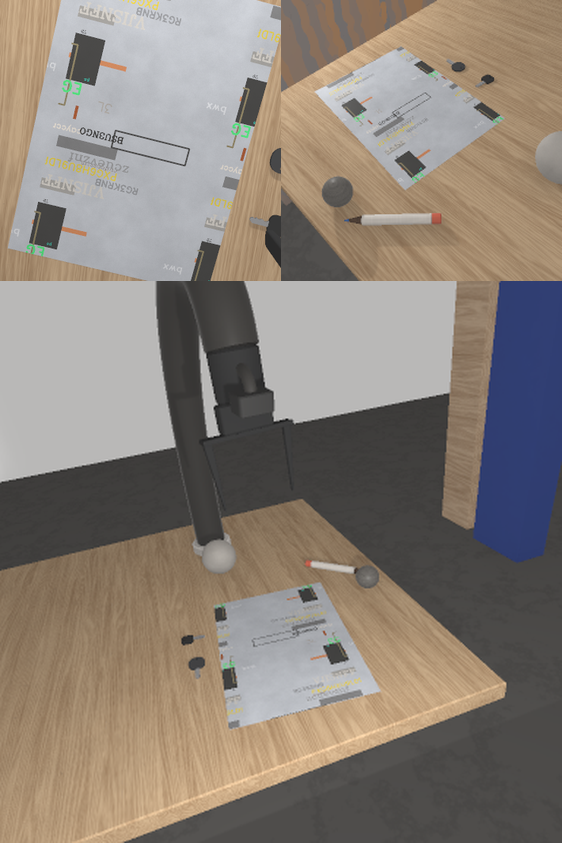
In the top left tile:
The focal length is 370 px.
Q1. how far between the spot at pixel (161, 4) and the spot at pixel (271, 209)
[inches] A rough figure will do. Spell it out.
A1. nine inches

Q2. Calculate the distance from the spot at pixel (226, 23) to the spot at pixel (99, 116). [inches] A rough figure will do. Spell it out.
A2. six inches

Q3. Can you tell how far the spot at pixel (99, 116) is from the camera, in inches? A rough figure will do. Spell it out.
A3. fourteen inches

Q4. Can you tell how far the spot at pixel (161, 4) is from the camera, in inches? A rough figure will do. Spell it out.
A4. fourteen inches

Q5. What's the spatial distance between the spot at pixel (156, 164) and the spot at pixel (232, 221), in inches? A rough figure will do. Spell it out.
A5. four inches

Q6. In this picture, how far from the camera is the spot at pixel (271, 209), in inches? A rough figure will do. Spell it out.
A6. fifteen inches

